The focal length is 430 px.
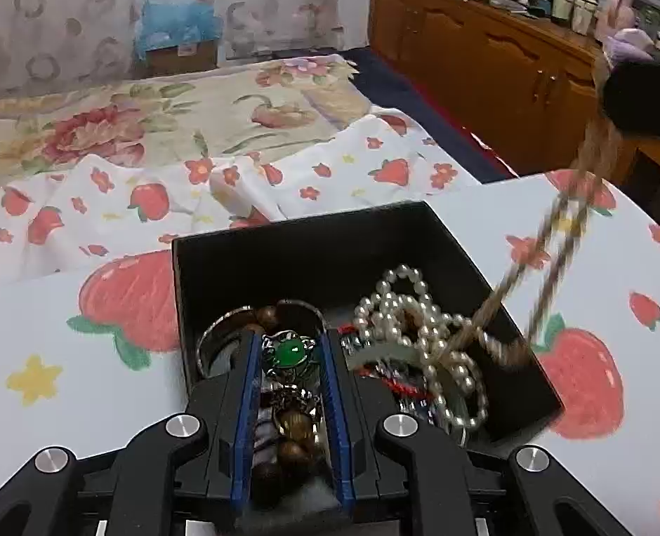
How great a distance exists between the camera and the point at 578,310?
253 millimetres

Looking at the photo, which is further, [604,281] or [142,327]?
[604,281]

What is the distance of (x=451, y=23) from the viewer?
151.4cm

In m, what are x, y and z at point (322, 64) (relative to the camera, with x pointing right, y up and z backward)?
(-0.015, 0.636, -1.252)

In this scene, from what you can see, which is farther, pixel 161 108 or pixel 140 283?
pixel 161 108

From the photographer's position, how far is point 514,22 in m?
1.241

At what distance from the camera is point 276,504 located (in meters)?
0.157

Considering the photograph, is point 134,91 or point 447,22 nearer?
point 134,91

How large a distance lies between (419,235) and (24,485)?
20.5 cm

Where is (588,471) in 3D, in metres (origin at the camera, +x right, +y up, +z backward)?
(0.135, -0.107, -0.176)

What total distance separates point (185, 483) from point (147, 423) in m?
0.130

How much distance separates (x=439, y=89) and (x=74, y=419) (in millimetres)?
1874

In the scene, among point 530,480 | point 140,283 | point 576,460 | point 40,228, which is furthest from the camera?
point 40,228

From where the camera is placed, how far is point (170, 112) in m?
0.978

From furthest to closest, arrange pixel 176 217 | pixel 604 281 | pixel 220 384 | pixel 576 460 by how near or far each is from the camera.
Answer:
pixel 176 217
pixel 604 281
pixel 576 460
pixel 220 384

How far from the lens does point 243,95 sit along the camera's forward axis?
1069mm

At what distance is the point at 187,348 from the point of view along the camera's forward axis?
155mm

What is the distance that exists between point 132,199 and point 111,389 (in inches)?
22.74

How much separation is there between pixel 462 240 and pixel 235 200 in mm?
457

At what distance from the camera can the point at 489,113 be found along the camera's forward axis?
1.507 meters

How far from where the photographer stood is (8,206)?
0.619 meters

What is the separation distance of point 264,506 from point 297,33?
82.25 inches

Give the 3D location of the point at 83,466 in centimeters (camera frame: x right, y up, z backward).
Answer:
(-4.6, -4.0, -6.8)
